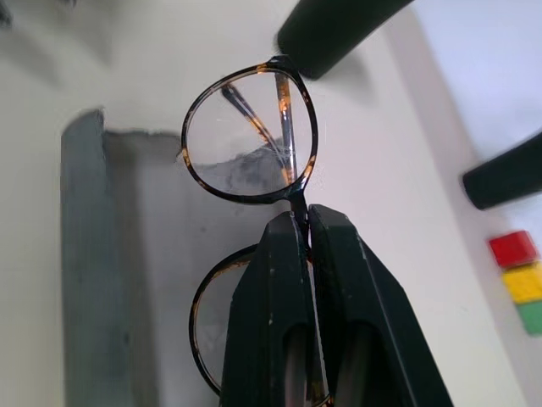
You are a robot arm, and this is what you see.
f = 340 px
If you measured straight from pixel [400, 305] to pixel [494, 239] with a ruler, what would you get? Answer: 18.4 in.
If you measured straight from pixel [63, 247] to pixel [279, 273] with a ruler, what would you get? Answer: 4.1 in.
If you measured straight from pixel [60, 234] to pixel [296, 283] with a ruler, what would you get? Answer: 5.0 in.
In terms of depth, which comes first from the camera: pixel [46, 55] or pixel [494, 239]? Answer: Pixel [46, 55].
